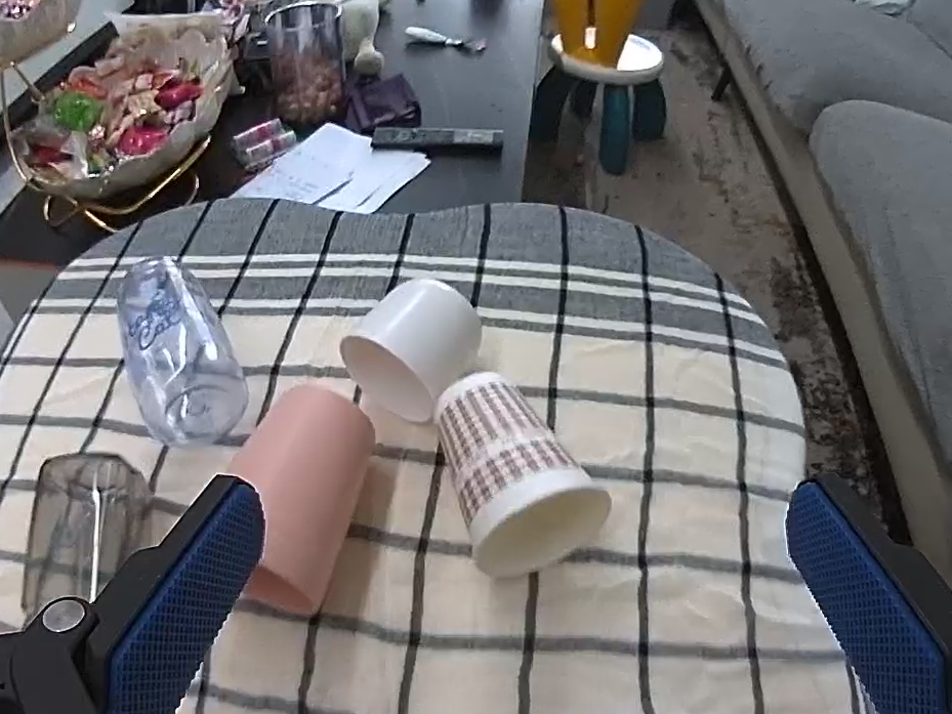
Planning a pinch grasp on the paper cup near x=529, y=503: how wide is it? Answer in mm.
58 millimeters
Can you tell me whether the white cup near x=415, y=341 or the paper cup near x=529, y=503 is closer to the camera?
The paper cup
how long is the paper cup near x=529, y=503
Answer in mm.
102 millimeters
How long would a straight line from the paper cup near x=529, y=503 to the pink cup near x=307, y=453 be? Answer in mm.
109 millimeters
